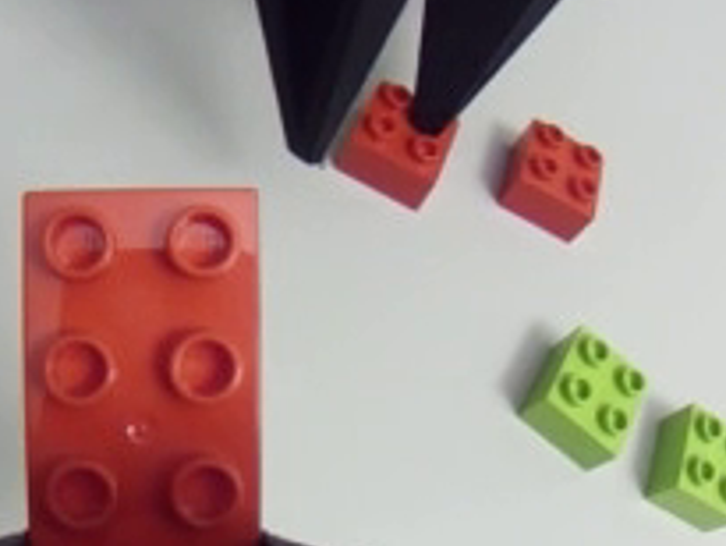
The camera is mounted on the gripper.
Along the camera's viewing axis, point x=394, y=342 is 252 mm out.
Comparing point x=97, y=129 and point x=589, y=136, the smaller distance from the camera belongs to point x=97, y=129.
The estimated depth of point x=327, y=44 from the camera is 186 mm.
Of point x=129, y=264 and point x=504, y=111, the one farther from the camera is point x=504, y=111.
